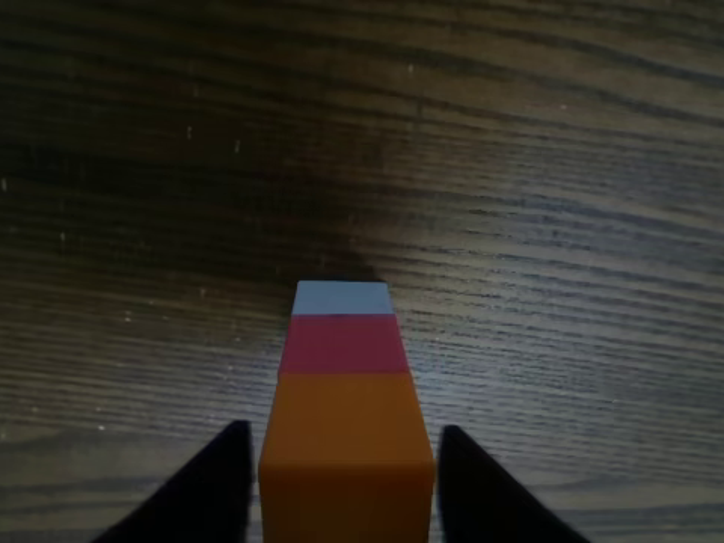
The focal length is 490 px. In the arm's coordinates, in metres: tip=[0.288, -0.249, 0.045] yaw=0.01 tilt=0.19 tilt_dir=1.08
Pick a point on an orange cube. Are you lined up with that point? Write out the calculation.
Orange cube: pixel (346, 439)
Spot straight below the gripper: (334, 335)
Error right in the image ≈ 0.000 m
Error up in the image ≈ 0.016 m, ignoring height (the point only appears below the landing spot because of the viewpoint)
Image right, in the arm's axes = (cos(yaw), sin(yaw)) = (cos(0.01), sin(0.01)) = (1.000, 0.010)
Image up, in the arm's axes = (-sin(yaw), cos(yaw)) = (-0.010, 1.000)
Move = error right × image right + error up × image up = 0.000 × (1.000, 0.010) + 0.016 × (-0.010, 1.000) = (0.000, 0.016) m
New position = tip + move = (0.288, -0.249) + (0.000, 0.016) = (0.288, -0.233) m
Length of the move = √(0.000² + 0.016²) = 0.016 m
Lined up (within 0.02 m)? 0.016 < 0.02, so yes
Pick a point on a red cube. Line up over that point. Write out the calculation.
Red cube: pixel (344, 346)
Spot straight below the gripper: (334, 335)
Error right in the image ≈ 0.001 m
Error up in the image ≈ 0.017 m, ignoring height (the point only appears below the landing spot because of the viewpoint)
Image right, in the arm's axes = (cos(yaw), sin(yaw)) = (cos(0.01), sin(0.01)) = (1.000, 0.010)
Image up, in the arm's axes = (-sin(yaw), cos(yaw)) = (-0.010, 1.000)
Move = error right × image right + error up × image up = 0.001 × (1.000, 0.010) + 0.017 × (-0.010, 1.000) = (0.001, 0.017) m
New position = tip + move = (0.288, -0.249) + (0.001, 0.017) = (0.289, -0.232) m
Length of the move = √(0.001² + 0.017²) = 0.017 m
Already lined up (within 0.02 m)? 0.017 < 0.02, so yes
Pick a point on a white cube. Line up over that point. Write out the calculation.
White cube: pixel (344, 296)
Spot straight below the gripper: (334, 335)
Error right in the image ≈ 0.002 m
Error up in the image ≈ 0.018 m
Image right, in the arm's axes = (cos(yaw), sin(yaw)) = (cos(0.01), sin(0.01)) = (1.000, 0.010)
Image up, in the arm's axes = (-sin(yaw), cos(yaw)) = (-0.010, 1.000)
Move = error right × image right + error up × image up = 0.002 × (1.000, 0.010) + 0.018 × (-0.010, 1.000) = (0.002, 0.018) m
New position = tip + move = (0.288, -0.249) + (0.002, 0.018) = (0.290, -0.231) m
Length of the move = √(0.002² + 0.018²) = 0.018 m
Already lined up (within 0.02 m)? 0.018 < 0.02, so yes
